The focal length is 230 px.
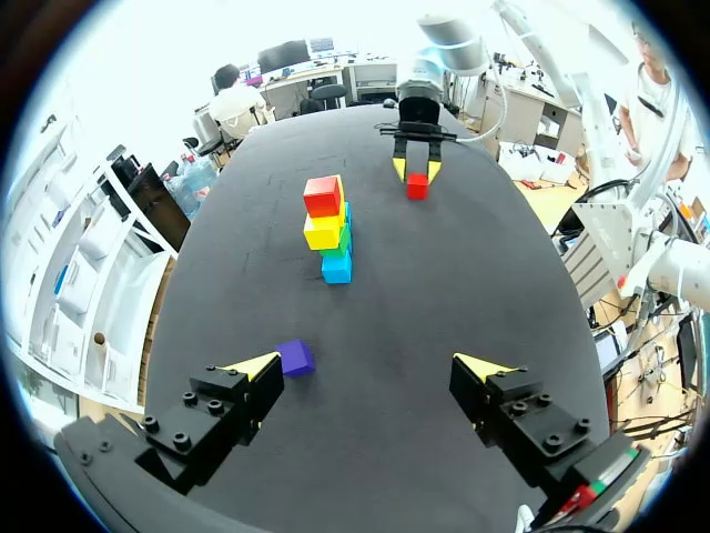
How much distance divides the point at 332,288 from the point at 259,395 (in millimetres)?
214

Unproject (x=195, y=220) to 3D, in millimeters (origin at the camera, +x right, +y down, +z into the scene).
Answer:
(-374, -113, 406)

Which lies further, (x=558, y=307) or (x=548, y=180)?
(x=548, y=180)

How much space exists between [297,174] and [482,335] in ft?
1.426

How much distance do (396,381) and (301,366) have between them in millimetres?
98

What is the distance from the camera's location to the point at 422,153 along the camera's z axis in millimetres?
448

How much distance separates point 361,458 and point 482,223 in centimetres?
35.2

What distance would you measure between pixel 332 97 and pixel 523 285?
82.80 inches

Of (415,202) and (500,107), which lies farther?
(500,107)

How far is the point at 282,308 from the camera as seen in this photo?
0.913ft

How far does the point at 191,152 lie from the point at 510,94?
2752 millimetres

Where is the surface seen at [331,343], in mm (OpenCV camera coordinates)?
(-38, 80, 249)

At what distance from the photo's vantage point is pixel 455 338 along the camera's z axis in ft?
0.786

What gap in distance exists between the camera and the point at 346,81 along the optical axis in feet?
6.247

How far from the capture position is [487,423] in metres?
0.062

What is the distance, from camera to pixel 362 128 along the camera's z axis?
1.777 feet

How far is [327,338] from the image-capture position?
0.253 meters

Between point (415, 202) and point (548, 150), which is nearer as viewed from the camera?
point (415, 202)

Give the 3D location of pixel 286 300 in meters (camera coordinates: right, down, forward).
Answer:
(-0.100, 0.036, 0.283)

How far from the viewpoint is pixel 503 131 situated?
4.795ft

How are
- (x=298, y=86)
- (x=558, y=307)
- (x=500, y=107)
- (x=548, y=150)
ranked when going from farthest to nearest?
1. (x=298, y=86)
2. (x=548, y=150)
3. (x=500, y=107)
4. (x=558, y=307)

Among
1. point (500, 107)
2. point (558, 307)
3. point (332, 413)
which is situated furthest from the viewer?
point (500, 107)

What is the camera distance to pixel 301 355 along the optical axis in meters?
0.215
